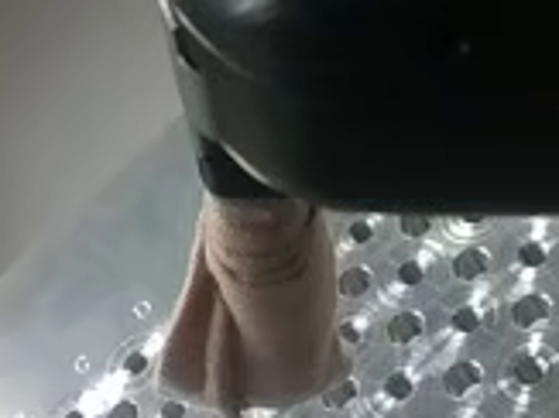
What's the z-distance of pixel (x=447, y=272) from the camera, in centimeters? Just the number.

22.5

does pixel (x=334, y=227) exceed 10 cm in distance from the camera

Yep.

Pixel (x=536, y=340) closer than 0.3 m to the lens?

Yep.

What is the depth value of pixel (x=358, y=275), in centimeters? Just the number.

23.8

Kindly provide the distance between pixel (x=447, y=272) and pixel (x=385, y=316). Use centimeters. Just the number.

1.7

